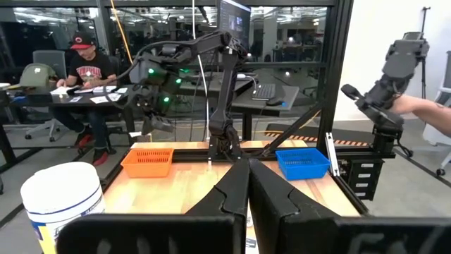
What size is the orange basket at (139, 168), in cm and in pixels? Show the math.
True span ≈ 15.8 cm
Edge pixels: (121, 163), (170, 163)
Span in the image = 170 − 121 = 49 px
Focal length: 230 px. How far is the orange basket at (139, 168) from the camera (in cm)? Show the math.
Distance from the camera = focal length × true span / span in the image = 230 × 15.8 / 49 = 74.2 cm
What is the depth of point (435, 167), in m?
2.231
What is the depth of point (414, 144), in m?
2.683
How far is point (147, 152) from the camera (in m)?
0.829
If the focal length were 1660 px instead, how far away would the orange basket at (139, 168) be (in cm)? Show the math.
Distance from the camera = focal length × true span / span in the image = 1660 × 15.8 / 49 = 535.3 cm
